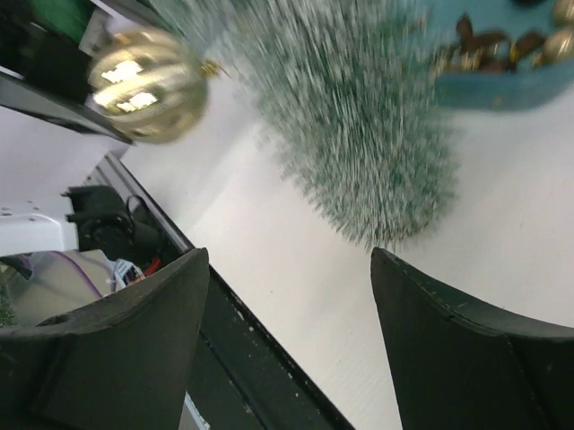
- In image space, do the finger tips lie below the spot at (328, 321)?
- No.
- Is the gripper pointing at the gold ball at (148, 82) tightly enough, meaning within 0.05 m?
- no
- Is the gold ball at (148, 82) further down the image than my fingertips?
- No.
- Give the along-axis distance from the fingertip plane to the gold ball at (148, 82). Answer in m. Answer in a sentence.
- That'd be 0.118 m.
